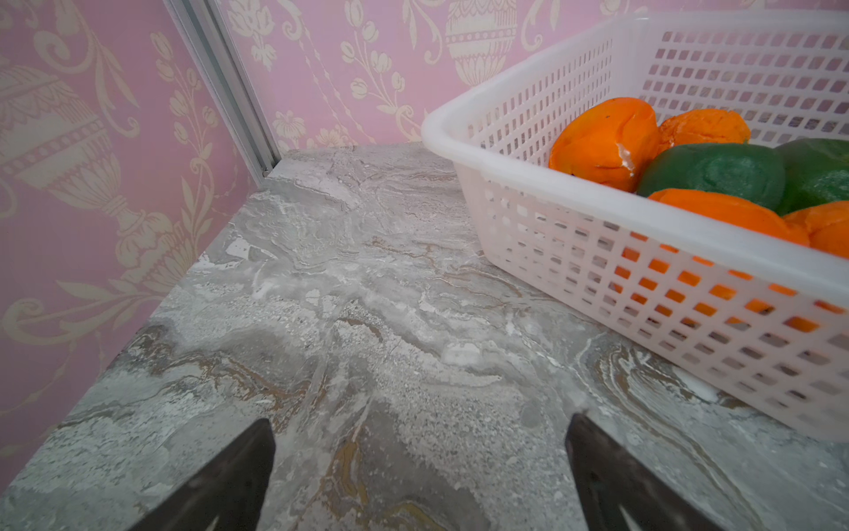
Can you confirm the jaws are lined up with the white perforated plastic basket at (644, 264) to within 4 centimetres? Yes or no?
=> no
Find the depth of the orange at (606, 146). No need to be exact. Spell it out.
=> twenty-two centimetres
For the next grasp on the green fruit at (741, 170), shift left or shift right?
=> right
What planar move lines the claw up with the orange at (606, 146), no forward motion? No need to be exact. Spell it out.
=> right by fourteen centimetres and up by six centimetres
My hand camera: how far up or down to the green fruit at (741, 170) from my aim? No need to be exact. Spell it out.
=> up by five centimetres
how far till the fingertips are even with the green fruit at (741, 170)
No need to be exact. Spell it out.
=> twelve centimetres
